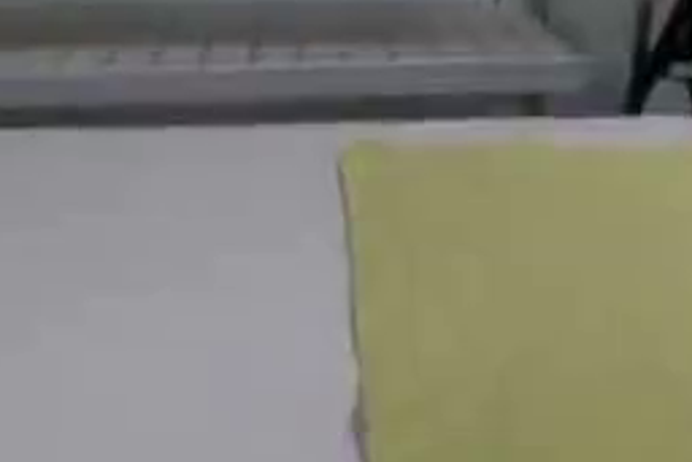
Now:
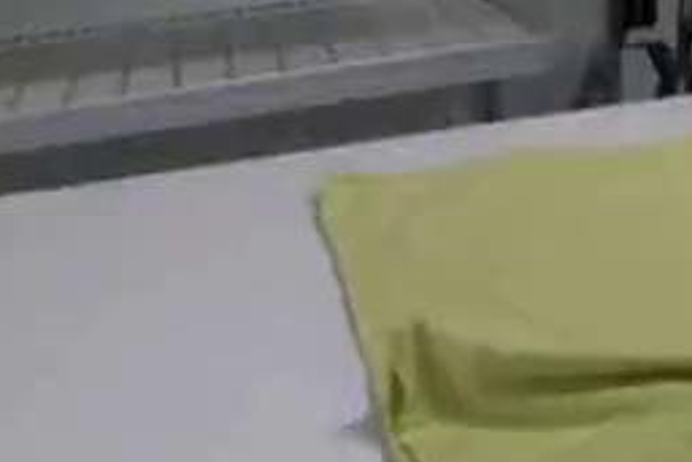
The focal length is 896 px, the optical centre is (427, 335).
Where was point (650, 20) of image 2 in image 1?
[691, 56]
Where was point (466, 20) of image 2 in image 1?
[517, 35]
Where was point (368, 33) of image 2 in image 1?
[429, 37]
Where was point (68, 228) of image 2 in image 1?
[147, 157]
